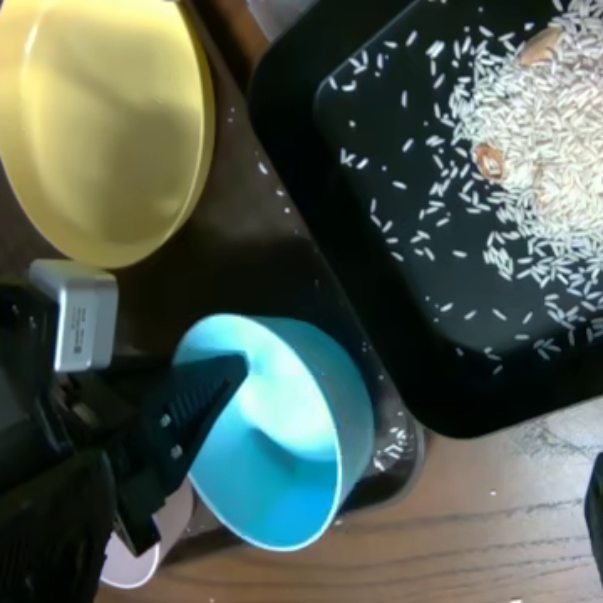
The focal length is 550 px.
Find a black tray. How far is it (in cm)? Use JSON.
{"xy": [365, 252], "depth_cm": 26.4}
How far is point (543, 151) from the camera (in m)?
0.22
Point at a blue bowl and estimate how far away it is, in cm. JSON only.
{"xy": [290, 438], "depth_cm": 32.2}
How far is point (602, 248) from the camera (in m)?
0.22
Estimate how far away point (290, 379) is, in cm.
30.9
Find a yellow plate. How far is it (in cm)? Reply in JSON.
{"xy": [106, 126], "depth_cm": 33.3}
